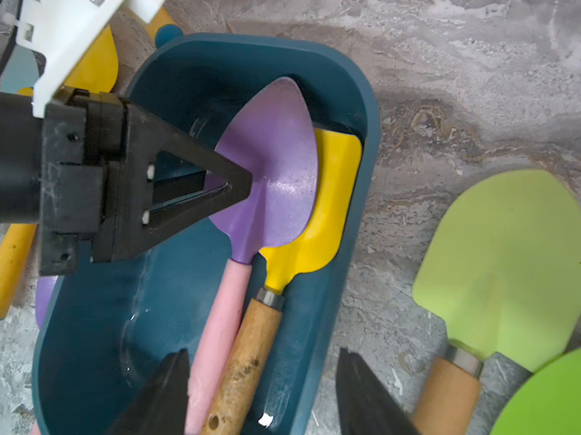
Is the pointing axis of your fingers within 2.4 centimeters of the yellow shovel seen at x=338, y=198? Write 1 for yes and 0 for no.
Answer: 0
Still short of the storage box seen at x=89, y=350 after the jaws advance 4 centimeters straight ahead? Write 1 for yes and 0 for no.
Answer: 1
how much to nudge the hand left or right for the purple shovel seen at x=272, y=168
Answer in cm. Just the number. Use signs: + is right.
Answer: 0.3
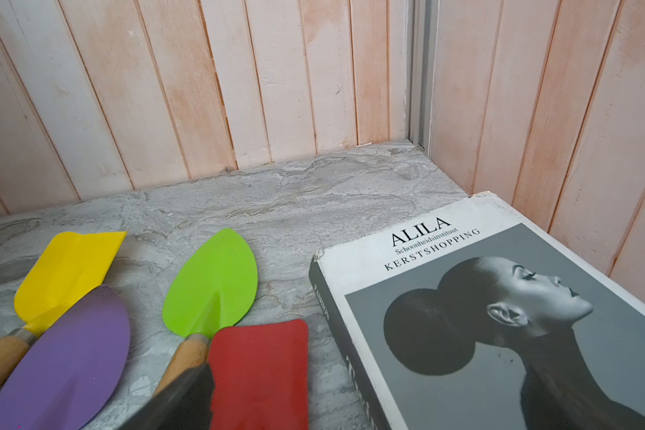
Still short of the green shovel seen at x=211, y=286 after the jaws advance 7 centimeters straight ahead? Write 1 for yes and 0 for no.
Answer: 1
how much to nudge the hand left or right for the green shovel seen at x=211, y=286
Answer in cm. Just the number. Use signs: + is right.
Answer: -13.5
